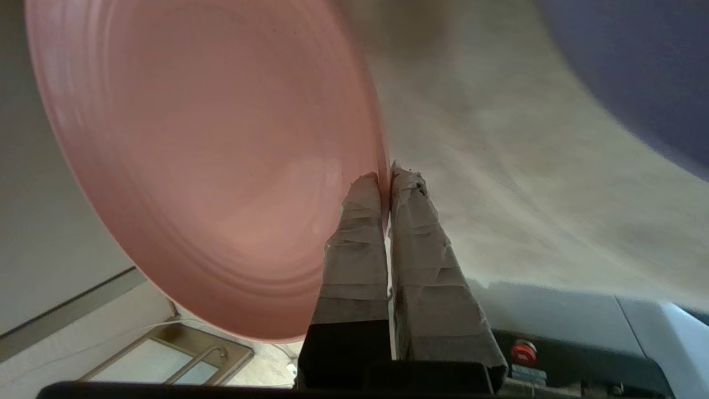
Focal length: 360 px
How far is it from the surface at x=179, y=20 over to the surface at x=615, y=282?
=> 0.226 m
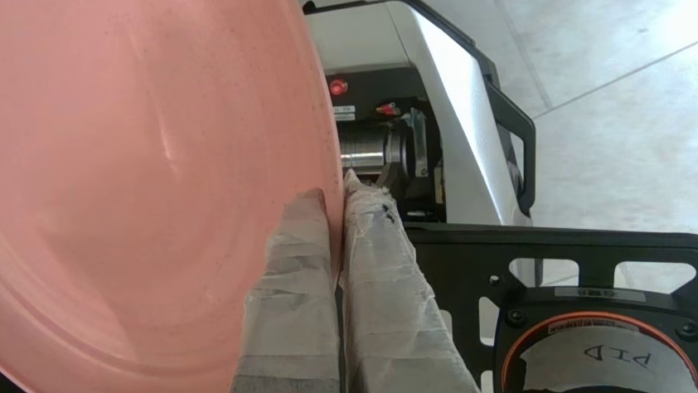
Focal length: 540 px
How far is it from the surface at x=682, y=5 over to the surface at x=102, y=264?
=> 1.013 m
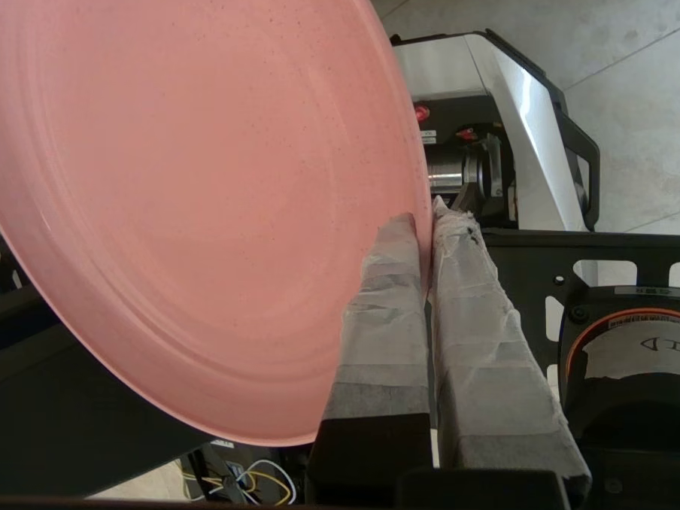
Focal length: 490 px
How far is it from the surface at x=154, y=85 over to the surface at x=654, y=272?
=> 0.265 m
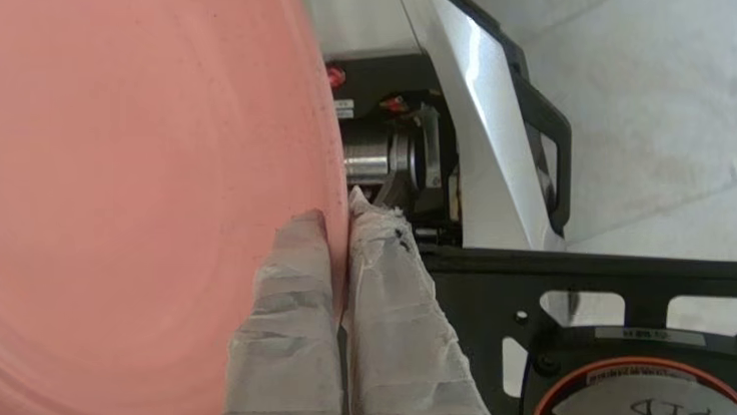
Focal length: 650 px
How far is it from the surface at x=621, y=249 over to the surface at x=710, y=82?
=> 0.276 m
